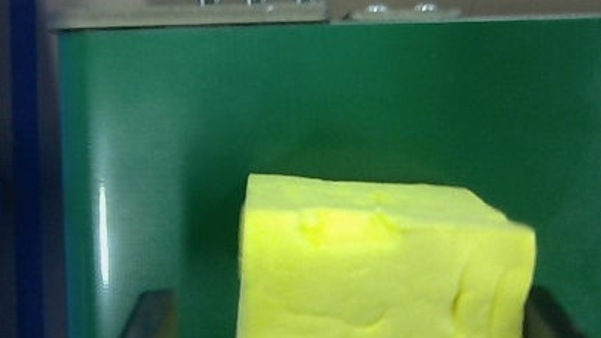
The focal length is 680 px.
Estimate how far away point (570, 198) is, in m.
0.19
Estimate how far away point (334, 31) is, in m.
0.19
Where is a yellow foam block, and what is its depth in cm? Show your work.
Position in the image: (386, 290)
Edge pixels: (240, 298), (523, 315)
Size in the image = sqrt((523 - 240)**2 + (315 - 298)**2) = 284 px
Actual size ~ 5.7 cm
Distance from the camera = focal length * actual size / size in the image = 680 * 5.7 / 284 = 13.6 cm
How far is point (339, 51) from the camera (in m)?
0.19
